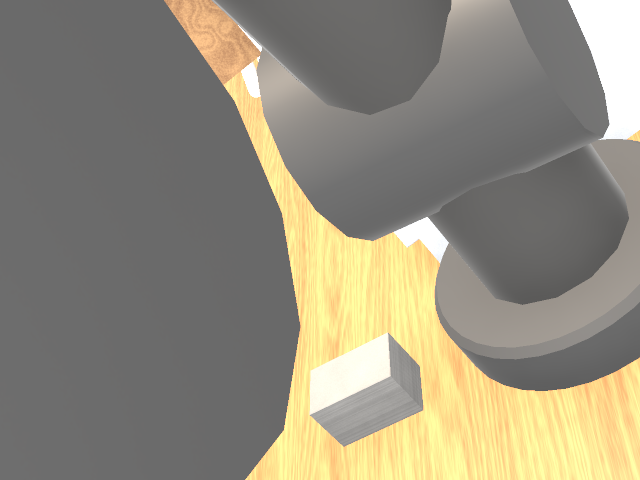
[request] Out of the spot at pixel (216, 370) and the spot at pixel (627, 81), which one is the farther away?
[reply] spot at pixel (627, 81)
[request] Would you say the block near (365, 390) or the spot at pixel (565, 30) is farther from the camera?
[reply] block near (365, 390)
[request] Estimate depth: the spot at pixel (541, 468). In cm, please. Number only.
[reply] 50.4
[request] I'd like the distance from the camera to the spot at pixel (434, 242). In cm, please. Number only.
[reply] 63.2
[request] Please estimate how far the block near (365, 390) lies from the spot at pixel (303, 322). In cm, please. Number only.
[reply] 13.8
[request] When you look at this picture and think about how far things are from the camera, which would you say is nearer, the spot at pixel (303, 322) or the spot at pixel (501, 403)?
[reply] spot at pixel (501, 403)
[request] The spot at pixel (501, 403) to the spot at pixel (434, 242), how far, in cm? Number only.
[reply] 12.0
